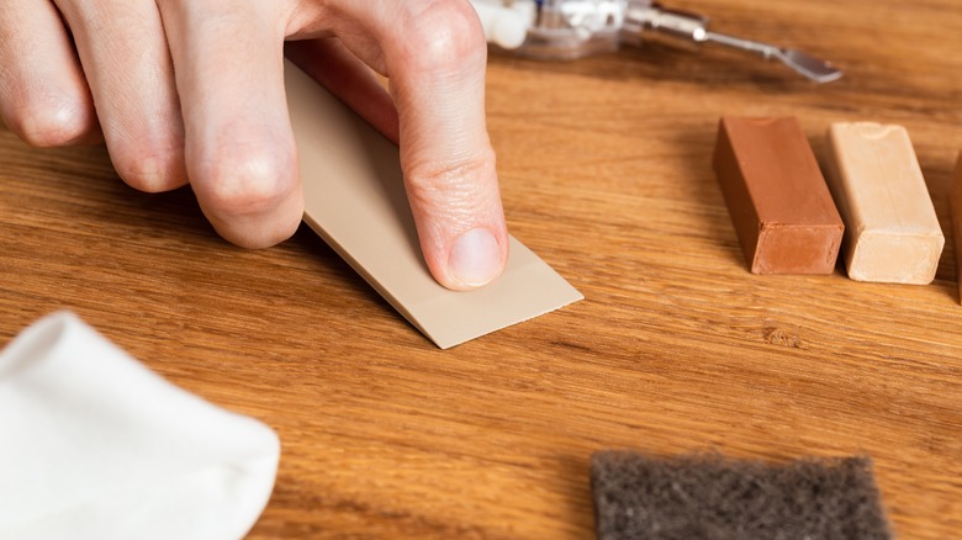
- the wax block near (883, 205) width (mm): 16
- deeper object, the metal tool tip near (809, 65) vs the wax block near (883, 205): metal tool tip
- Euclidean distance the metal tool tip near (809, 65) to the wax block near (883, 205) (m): 0.076
